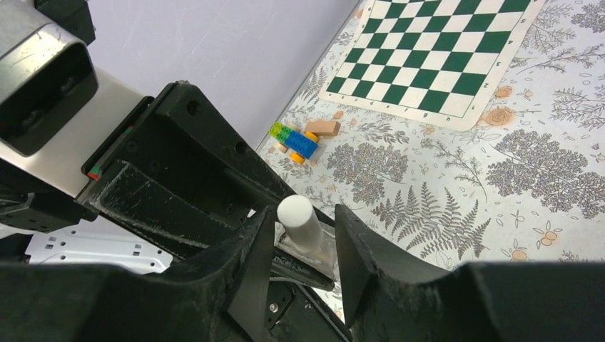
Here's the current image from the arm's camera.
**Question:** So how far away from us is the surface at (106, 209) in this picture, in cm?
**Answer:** I'd estimate 12.4 cm.

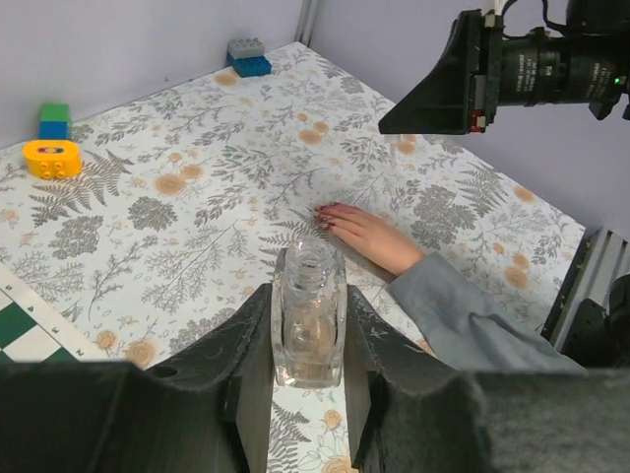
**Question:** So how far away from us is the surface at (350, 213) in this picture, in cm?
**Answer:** I'd estimate 59.4 cm.

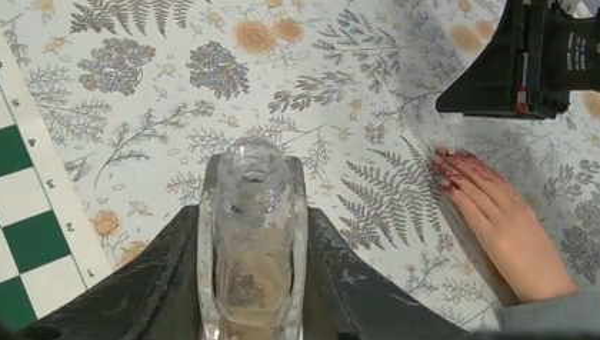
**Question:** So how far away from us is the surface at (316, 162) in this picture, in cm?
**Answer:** I'd estimate 54.9 cm.

